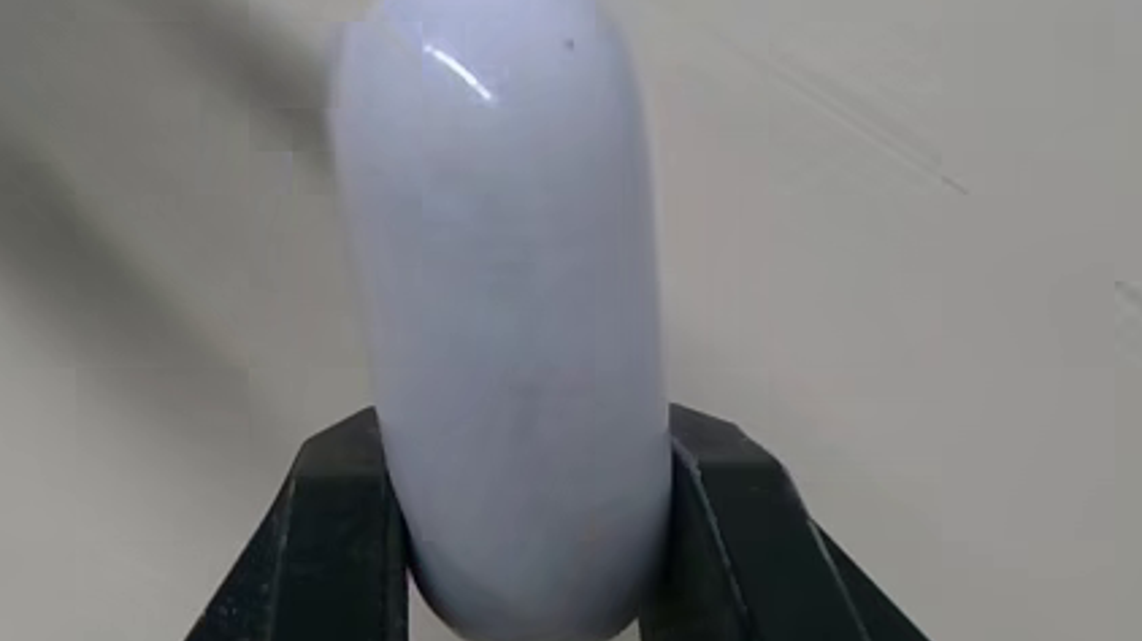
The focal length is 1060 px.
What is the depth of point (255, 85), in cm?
22.4
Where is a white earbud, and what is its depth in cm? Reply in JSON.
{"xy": [491, 155], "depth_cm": 6.6}
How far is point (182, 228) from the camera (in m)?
0.202
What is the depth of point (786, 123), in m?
0.227
